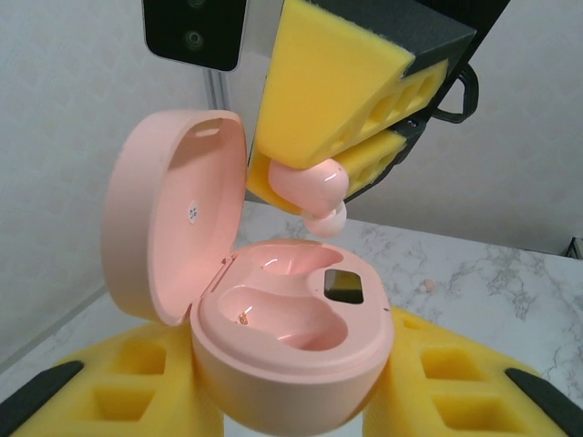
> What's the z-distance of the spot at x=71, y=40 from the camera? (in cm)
49.1 cm
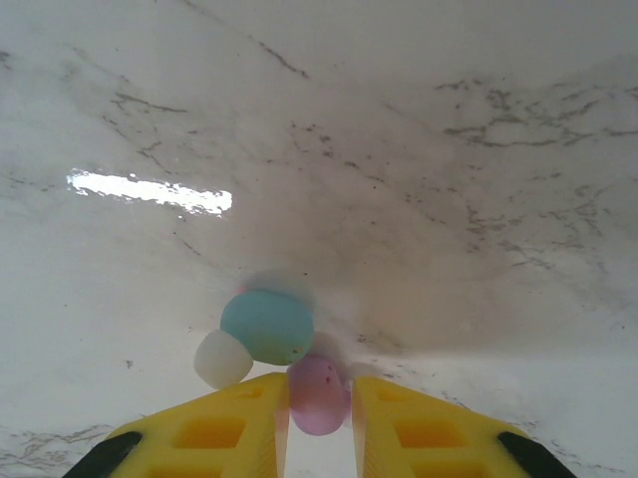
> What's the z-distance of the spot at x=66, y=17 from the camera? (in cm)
6.6 cm
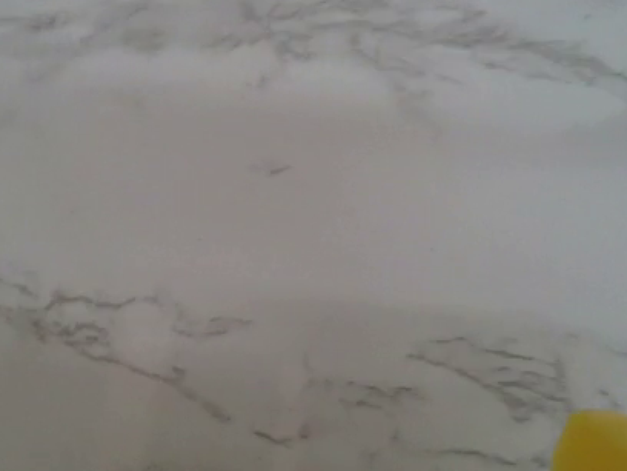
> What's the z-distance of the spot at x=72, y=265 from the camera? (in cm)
15.5 cm
